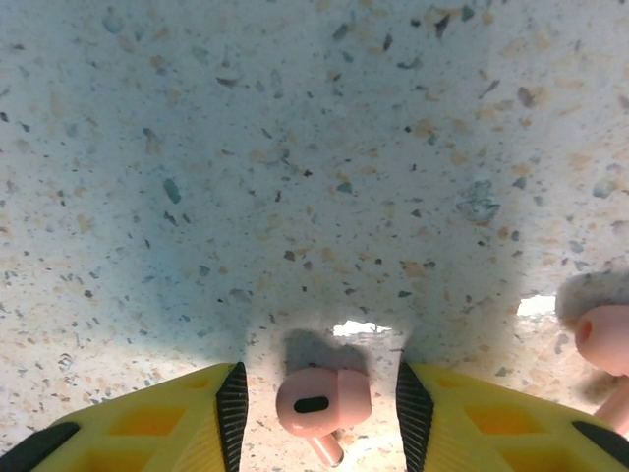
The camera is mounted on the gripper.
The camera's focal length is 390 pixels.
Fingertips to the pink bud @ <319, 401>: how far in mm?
9mm

